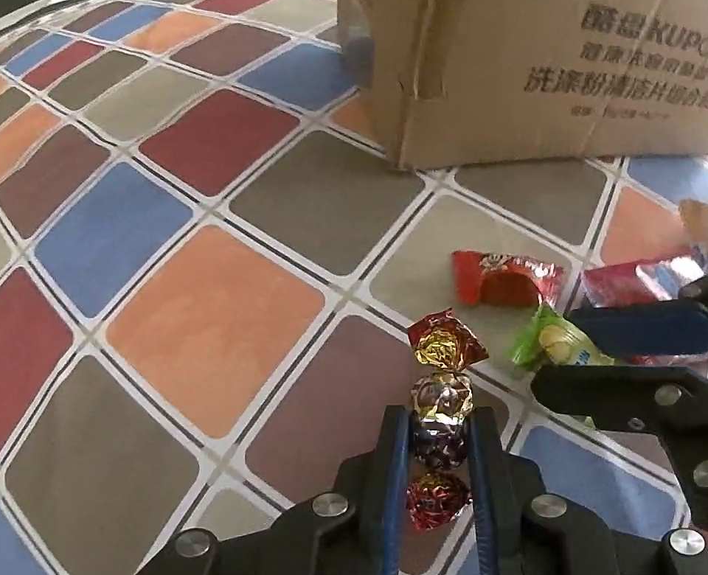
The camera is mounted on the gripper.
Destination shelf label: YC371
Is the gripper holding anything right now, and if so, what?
It has a shiny gold and red wrapped candy between its jaws.
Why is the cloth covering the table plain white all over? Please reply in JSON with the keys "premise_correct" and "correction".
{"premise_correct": false, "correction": "The cloth isn't plain white; it has a pattern of colourful squares with pale lines between them."}
How far does the camera sit from the big cardboard box at (561, 48)?
0.152 m.
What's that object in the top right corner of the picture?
A cardboard box
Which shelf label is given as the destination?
The destination shelf label is YC371.
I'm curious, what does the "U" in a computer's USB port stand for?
Universal
